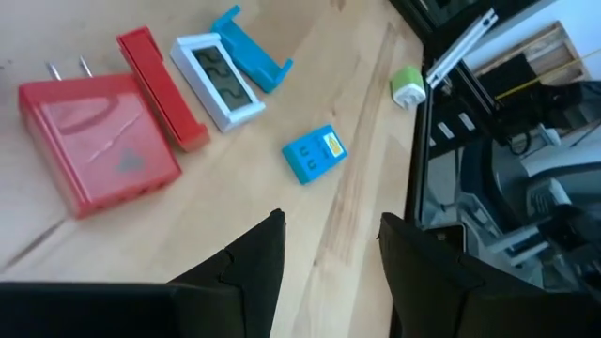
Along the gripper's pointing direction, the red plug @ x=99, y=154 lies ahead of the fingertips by 0.025 meters.
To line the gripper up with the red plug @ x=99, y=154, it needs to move 0.096 meters to the left.
